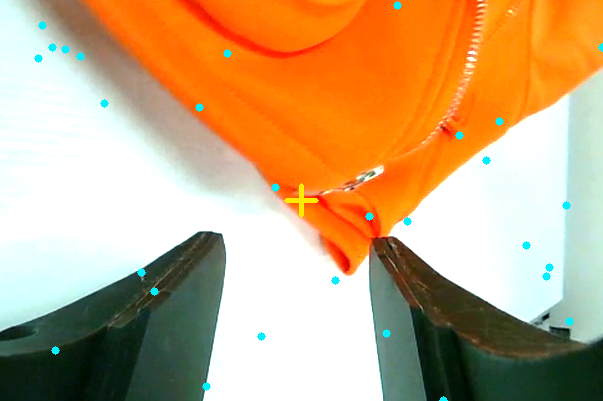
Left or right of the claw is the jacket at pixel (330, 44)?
right
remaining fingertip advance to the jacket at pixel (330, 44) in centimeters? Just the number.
8.4
